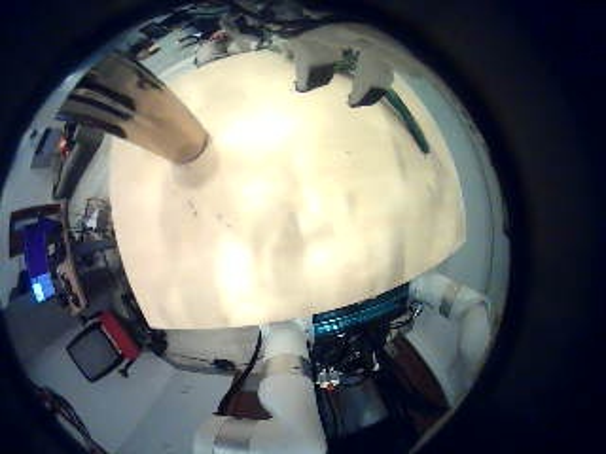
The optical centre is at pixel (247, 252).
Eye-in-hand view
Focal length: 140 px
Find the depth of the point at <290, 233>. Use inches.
10.1 in

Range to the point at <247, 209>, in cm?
25.9 cm

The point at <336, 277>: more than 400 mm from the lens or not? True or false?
false

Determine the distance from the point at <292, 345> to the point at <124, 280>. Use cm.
189.9 cm

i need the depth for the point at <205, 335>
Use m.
1.259 m

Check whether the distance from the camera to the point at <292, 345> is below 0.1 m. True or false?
false

